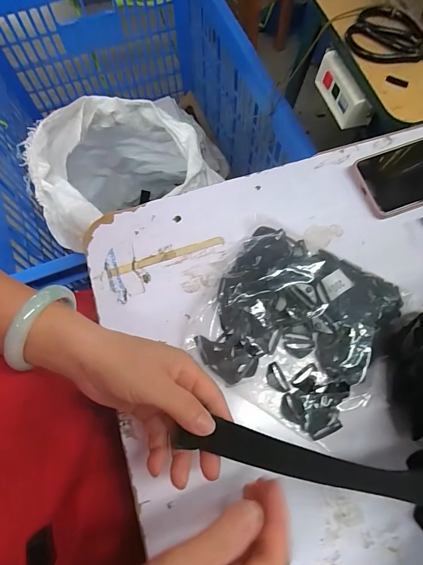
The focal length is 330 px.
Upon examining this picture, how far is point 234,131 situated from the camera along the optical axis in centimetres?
95.6

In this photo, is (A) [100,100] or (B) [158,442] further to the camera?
(A) [100,100]

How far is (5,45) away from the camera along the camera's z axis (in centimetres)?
87.9

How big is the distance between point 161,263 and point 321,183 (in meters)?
0.216

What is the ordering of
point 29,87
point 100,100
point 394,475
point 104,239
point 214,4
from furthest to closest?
1. point 29,87
2. point 214,4
3. point 100,100
4. point 104,239
5. point 394,475

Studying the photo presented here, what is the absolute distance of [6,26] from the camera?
0.841m

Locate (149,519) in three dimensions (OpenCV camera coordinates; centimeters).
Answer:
(-5.3, 20.4, 28.7)

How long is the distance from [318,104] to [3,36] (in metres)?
1.057

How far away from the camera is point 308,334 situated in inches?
13.31

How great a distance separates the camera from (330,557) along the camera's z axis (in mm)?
276

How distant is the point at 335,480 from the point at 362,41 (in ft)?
1.797

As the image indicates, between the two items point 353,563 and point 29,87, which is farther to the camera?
point 29,87

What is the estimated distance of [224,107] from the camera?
3.107 feet

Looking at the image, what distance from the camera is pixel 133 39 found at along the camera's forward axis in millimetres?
994

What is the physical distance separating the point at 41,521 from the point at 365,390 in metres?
0.297

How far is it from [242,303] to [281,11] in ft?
4.912

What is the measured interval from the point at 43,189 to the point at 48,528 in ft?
1.364

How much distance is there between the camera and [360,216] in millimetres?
386

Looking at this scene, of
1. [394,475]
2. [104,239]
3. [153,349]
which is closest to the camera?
[394,475]

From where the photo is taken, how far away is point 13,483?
251mm

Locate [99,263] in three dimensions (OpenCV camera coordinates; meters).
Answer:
(-0.125, -0.021, 0.371)

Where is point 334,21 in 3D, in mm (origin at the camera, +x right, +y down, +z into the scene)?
(180, -381, 487)

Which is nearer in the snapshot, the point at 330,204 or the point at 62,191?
the point at 330,204
